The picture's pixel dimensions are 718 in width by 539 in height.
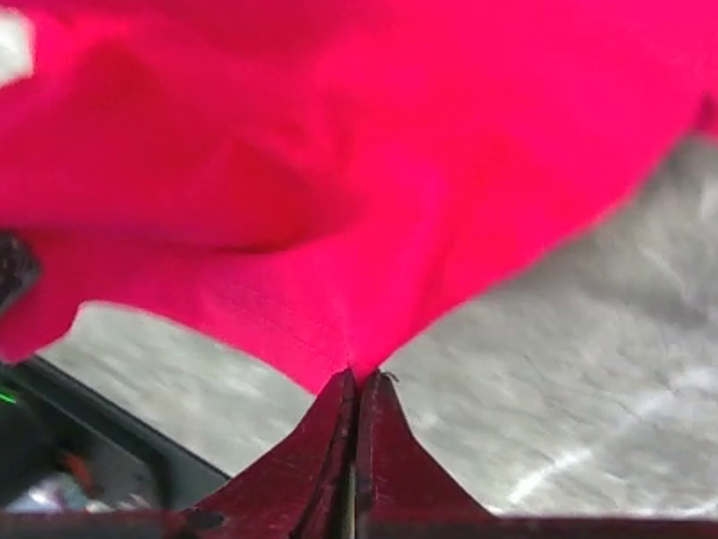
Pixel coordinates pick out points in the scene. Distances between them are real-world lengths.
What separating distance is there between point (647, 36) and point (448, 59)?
0.04 meters

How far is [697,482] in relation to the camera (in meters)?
0.17

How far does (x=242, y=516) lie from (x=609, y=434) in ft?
0.44

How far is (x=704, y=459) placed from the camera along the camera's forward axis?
169 mm

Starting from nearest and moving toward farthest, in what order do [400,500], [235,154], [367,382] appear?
[400,500] → [367,382] → [235,154]

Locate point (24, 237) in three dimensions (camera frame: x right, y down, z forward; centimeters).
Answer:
(-7.8, -0.7, 16.7)

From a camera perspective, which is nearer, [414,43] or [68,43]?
[414,43]

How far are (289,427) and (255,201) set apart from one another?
11.9 centimetres

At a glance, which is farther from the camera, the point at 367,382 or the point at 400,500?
the point at 367,382

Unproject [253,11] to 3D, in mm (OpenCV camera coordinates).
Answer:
(-24, -58, 164)

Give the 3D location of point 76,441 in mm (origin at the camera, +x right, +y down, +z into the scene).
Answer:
(-150, 92, 374)

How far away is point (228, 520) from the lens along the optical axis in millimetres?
73

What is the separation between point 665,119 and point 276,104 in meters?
0.09

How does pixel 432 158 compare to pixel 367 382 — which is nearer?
pixel 367 382

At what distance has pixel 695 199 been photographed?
141 millimetres

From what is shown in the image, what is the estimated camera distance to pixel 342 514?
0.269 ft

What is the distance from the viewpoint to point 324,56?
16.7cm

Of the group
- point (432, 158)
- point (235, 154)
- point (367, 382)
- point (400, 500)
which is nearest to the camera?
point (400, 500)

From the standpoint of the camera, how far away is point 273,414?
0.27 meters

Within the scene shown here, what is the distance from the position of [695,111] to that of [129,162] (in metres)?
0.13

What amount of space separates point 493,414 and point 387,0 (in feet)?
0.39

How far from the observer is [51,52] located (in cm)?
19.8

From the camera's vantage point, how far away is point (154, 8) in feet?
0.57
